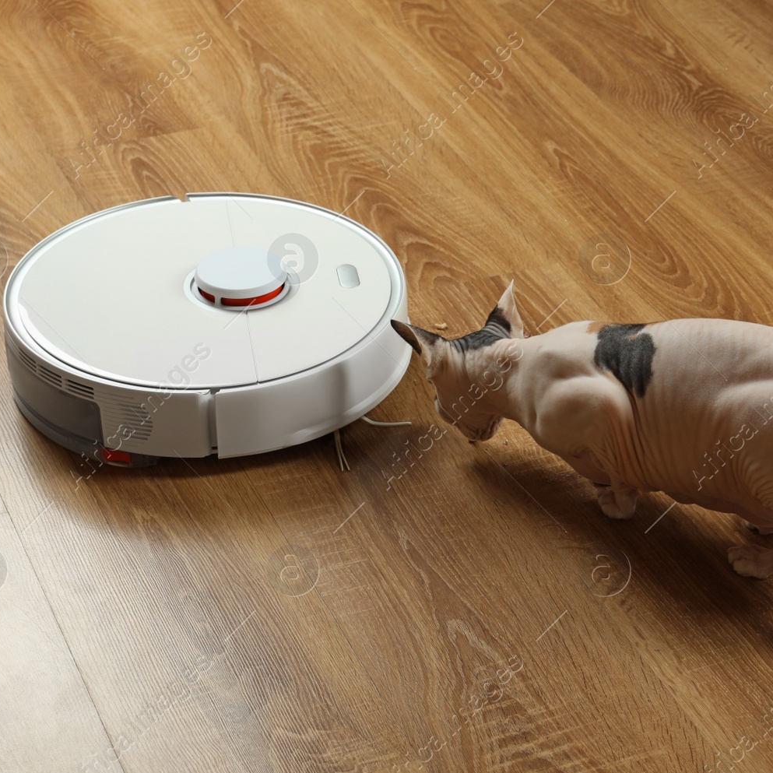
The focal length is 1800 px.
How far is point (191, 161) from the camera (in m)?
1.973
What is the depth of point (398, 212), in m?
1.917
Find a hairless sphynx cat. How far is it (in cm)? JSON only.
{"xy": [711, 432], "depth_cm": 140.4}
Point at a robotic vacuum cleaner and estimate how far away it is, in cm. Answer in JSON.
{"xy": [202, 328], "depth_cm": 157.1}
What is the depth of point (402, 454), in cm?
161.0
